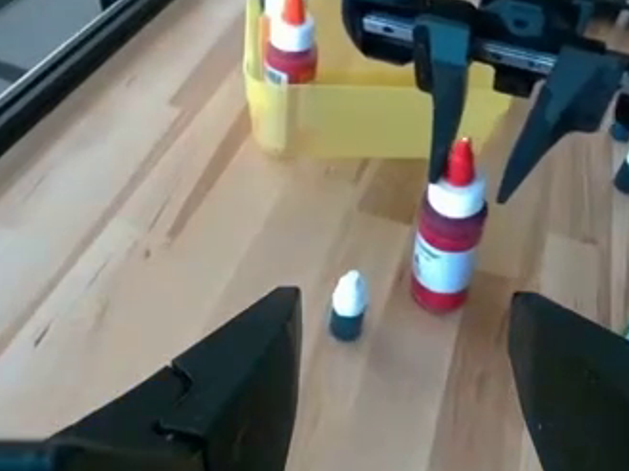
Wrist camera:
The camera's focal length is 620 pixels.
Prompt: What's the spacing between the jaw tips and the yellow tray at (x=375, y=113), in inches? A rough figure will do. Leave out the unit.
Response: 13

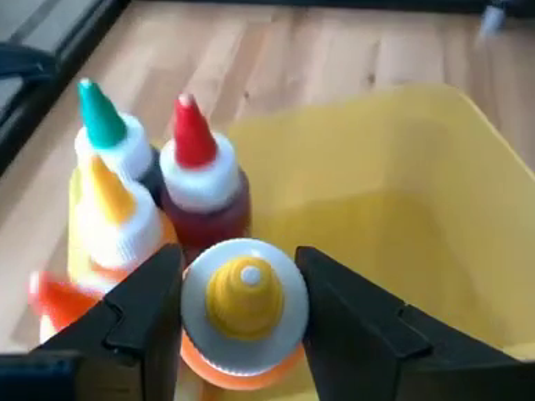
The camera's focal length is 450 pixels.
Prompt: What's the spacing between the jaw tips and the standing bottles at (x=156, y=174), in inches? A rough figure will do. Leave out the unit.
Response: 3

